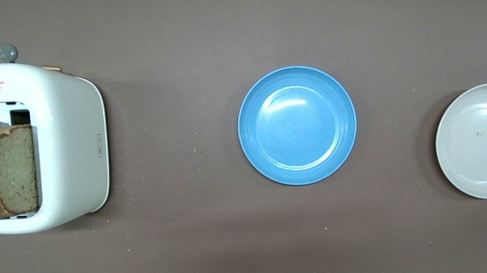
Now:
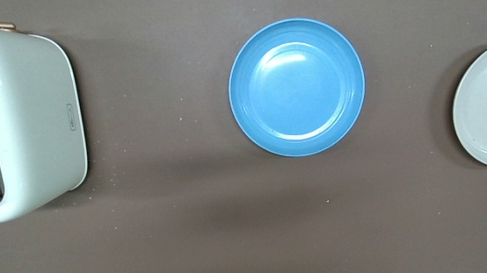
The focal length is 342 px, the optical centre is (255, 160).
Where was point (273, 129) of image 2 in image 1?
[276, 160]
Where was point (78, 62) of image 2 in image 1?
[109, 100]
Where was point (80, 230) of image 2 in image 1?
[96, 251]
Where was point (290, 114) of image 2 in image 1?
[291, 147]
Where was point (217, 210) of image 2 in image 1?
[224, 234]
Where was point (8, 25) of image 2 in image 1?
[56, 68]
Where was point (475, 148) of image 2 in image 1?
[459, 181]
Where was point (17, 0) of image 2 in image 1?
[63, 49]
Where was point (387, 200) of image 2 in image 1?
[381, 228]
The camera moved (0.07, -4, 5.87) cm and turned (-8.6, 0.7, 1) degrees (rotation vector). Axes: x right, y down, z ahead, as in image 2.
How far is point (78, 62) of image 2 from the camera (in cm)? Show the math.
In image 1: (109, 100)
Lens distortion: small
Without the rotation = (109, 100) rotated by (8.6, -0.7, -1) degrees = (97, 48)
Parallax in x = 97 - 78 = 19 px
Pixels from centre = 97 - 255 = -158 px
Depth = (focal length * move right - pixels from centre * move ahead) / parallax = (342 * 0.07 - (-158) * 5.87) / 19 = (23.94 - (-927.46)) / 19 = 951.4 / 19 = 50.1 cm
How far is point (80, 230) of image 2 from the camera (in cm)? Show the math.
In image 1: (96, 251)
Lens distortion: small
Without the rotation = (96, 251) rotated by (8.6, -0.7, -1) degrees = (97, 201)
Parallax in y = 201 - 230 = -29 px
Pixels from centre = 201 - 160 = 41 px
Depth = (focal length * move down - pixels from centre * move ahead) / parallax = (342 * (-4) - 41 * 5.87) / (-29) = (-1368 - 240.67) / (-29) = -1608.67 / (-29) = 55.5 cm
